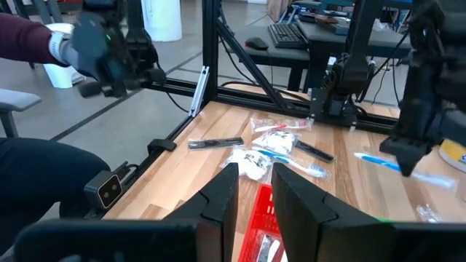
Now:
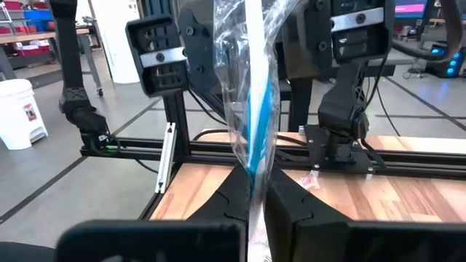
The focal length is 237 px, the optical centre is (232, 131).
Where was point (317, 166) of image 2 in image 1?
[313, 115]
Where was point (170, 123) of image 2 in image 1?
[205, 66]
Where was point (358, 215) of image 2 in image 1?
[334, 150]
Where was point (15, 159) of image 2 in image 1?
[60, 96]
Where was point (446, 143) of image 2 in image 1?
hidden
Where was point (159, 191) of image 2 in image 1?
[191, 115]
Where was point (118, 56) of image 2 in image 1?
[153, 13]
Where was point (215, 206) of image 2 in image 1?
on the gripper
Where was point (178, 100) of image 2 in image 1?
[214, 46]
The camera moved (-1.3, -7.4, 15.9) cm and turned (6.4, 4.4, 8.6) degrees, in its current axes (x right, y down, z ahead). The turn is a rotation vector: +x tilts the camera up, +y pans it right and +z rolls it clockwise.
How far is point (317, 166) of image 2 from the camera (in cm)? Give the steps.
Same point in image 1: (313, 115)
Lens distortion: small
Without the rotation = (313, 115) rotated by (-6.4, -4.4, -8.6) degrees = (292, 131)
Parallax in y = 131 − 166 = -35 px
Pixels from centre = 131 − 131 = 0 px
Depth = (focal length × move down − pixels from centre × move ahead) / parallax = (237 × (-7.4) − 0 × 15.9) / (-35) = (-1753.8 − 0) / (-35) = -1753.8 / (-35) = 50.1 cm
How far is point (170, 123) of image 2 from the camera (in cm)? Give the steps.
Same point in image 1: (205, 66)
Lens distortion: small
Without the rotation = (205, 66) rotated by (-6.4, -4.4, -8.6) degrees = (180, 99)
Parallax in y = 99 − 123 = -24 px
Pixels from centre = 99 − 131 = -32 px
Depth = (focal length × move down − pixels from centre × move ahead) / parallax = (237 × (-7.4) − (-32) × 15.9) / (-24) = (-1753.8 − (-508.8)) / (-24) = -1245 / (-24) = 51.9 cm
